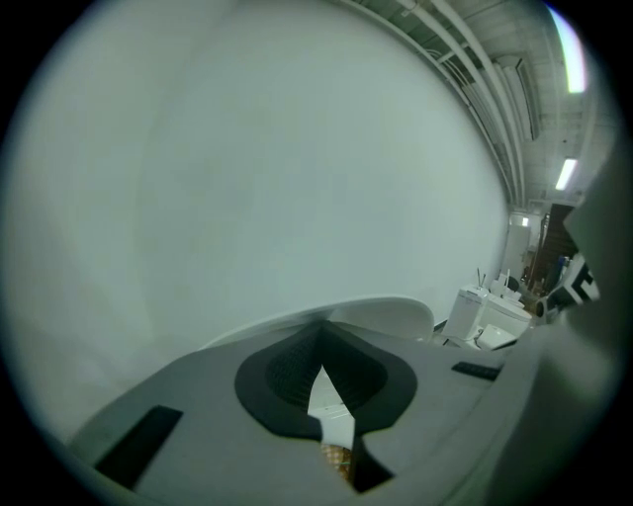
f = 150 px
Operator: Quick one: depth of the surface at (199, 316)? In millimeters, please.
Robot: The depth is 457 mm.
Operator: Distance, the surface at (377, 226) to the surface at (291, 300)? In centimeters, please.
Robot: I get 49.0 cm.
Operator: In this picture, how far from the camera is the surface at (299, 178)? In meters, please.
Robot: Roughly 0.493 m from the viewpoint.
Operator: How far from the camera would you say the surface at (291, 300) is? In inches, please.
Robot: 22.6 in from the camera.
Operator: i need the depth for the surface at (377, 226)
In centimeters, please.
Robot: Maybe 64.1 cm.
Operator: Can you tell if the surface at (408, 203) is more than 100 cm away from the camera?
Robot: No
